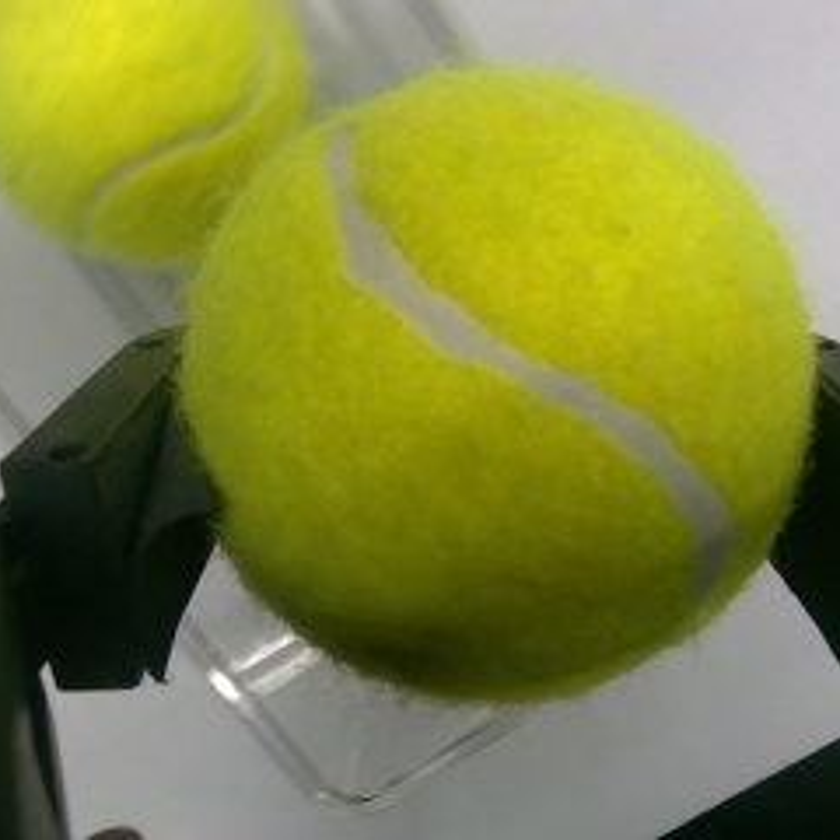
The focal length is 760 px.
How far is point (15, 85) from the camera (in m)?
0.132
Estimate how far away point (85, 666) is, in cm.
8.0
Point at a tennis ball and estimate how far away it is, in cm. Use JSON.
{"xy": [498, 369], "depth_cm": 6.6}
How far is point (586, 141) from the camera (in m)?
0.072
